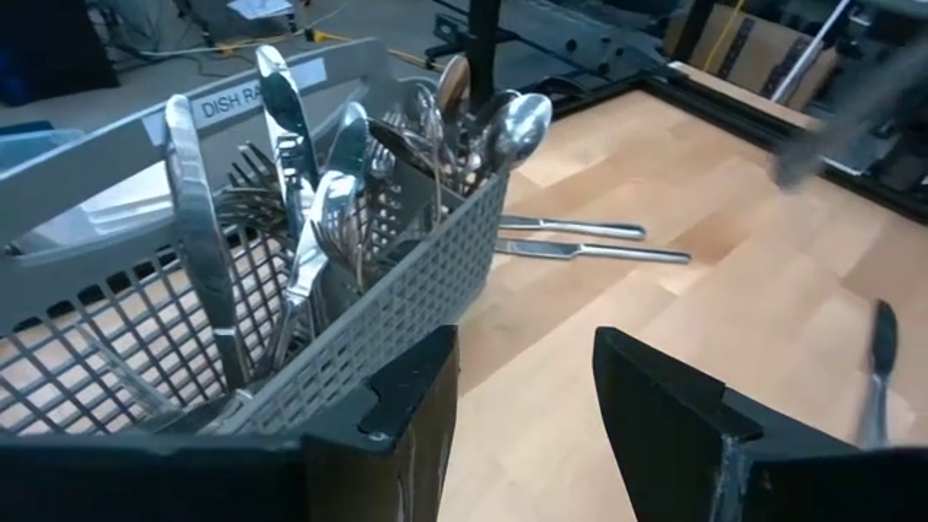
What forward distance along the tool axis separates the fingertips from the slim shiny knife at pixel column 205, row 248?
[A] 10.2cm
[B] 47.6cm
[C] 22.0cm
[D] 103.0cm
A

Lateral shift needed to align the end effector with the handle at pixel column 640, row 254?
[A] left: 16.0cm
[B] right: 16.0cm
B

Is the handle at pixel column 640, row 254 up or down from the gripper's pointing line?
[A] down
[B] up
A

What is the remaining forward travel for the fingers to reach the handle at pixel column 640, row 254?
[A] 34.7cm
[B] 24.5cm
A

